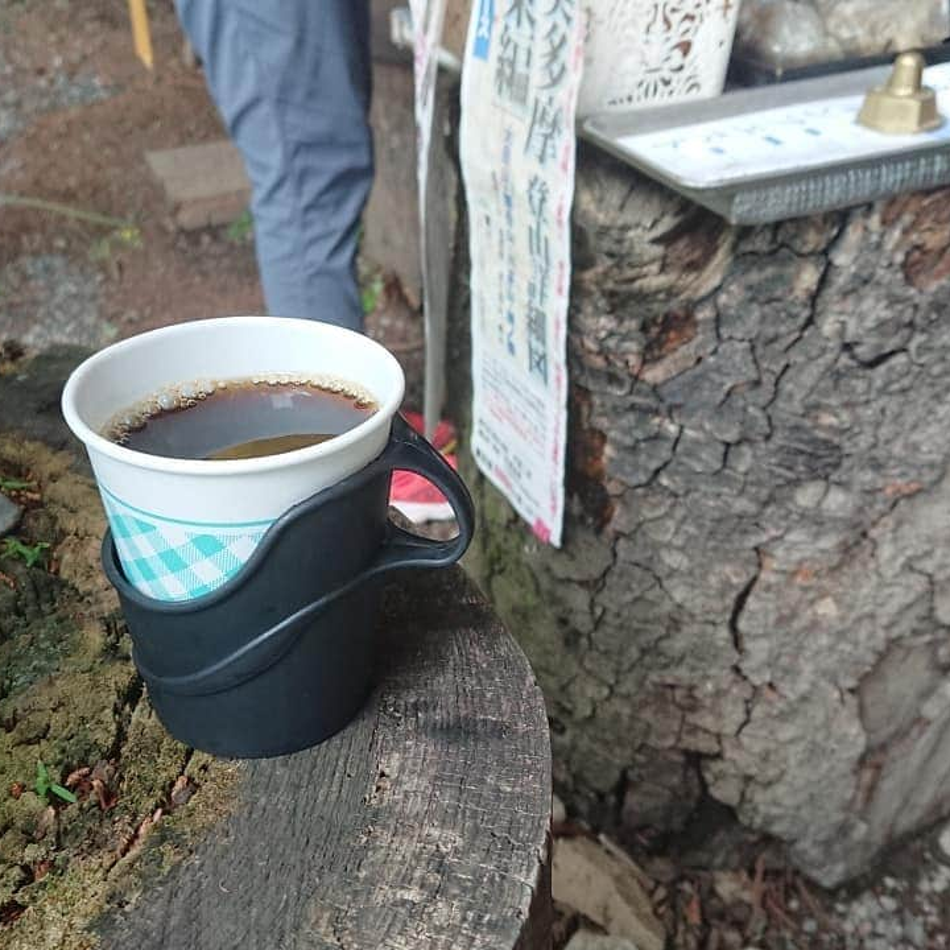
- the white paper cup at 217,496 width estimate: 71mm
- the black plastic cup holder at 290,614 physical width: 70mm
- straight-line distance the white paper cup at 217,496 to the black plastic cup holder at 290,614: 35mm
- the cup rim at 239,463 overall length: 75mm
